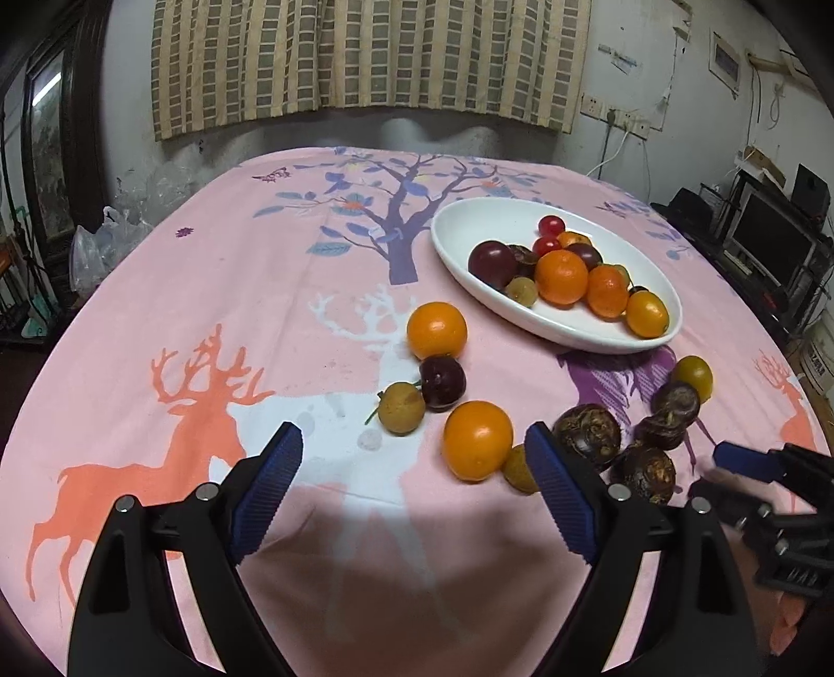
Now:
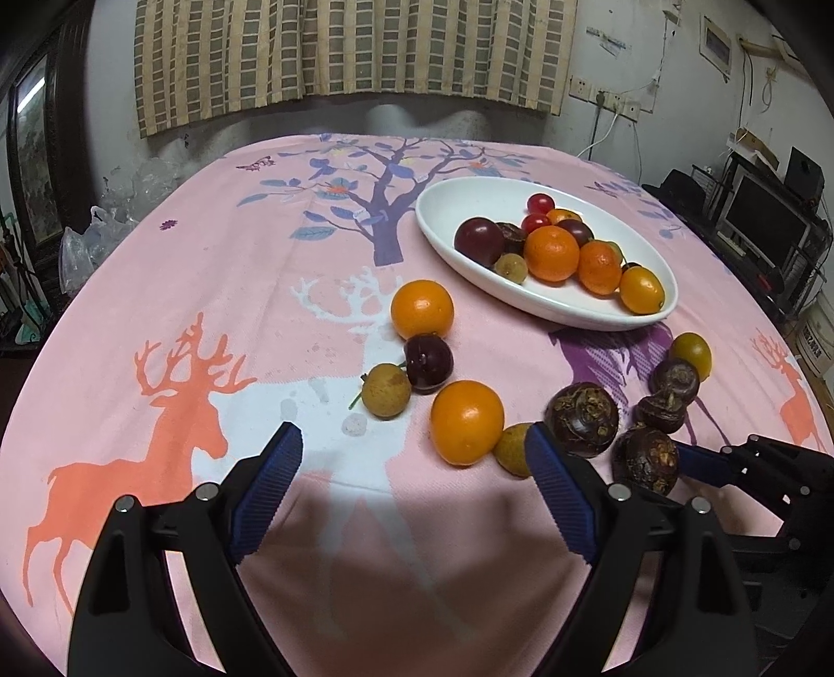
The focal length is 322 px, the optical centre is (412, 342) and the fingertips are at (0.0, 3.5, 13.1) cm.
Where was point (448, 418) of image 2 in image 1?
[460, 435]
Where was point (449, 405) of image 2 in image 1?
[461, 423]
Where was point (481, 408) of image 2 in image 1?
[492, 427]
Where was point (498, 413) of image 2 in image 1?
[507, 432]
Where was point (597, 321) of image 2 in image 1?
[603, 344]
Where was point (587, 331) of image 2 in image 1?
[593, 354]
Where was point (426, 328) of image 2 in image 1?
[440, 349]
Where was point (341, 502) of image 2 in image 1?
[355, 513]
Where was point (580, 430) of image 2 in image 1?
[584, 450]
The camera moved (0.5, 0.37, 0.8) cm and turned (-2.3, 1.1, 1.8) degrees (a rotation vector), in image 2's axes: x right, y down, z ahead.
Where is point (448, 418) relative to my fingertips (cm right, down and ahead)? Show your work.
Match in image 1: (460, 435)
Lens distortion: small
Without the rotation = (460, 435) rotated by (2.3, -1.1, -1.8) degrees = (456, 419)
Shift in x = 456 - 448 = 8 px, too small to triangulate
Depth ≈ 13.3 cm
Right of the camera = (x - centre x) × depth / focal length = (448 - 412) × 13.3 / 322 = 1.5 cm
Down from the camera = (y - centre y) × depth / focal length = (418 - 342) × 13.3 / 322 = 3.1 cm
Offset = (right, down, depth) - fingertips = (1.5, 3.1, 13.3) - (0.0, 3.5, 13.1) = (1.5, -0.4, 0.2) cm
Would closing now pinch that exact spot? yes
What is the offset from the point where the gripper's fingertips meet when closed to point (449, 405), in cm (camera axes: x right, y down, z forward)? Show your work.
Match in image 1: (461, 423)
Lens distortion: small
Without the rotation = (461, 423) rotated by (2.3, -1.1, -1.8) degrees = (457, 408)
Shift in x = 457 - 449 = 8 px, too small to triangulate
Depth ≈ 13.6 cm
Right of the camera = (x - centre x) × depth / focal length = (449 - 412) × 13.6 / 322 = 1.6 cm
Down from the camera = (y - centre y) × depth / focal length = (405 - 342) × 13.6 / 322 = 2.7 cm
Offset = (right, down, depth) - fingertips = (1.6, 2.7, 13.6) - (0.0, 3.5, 13.1) = (1.6, -0.8, 0.5) cm
Would closing now pinch that exact spot? maybe
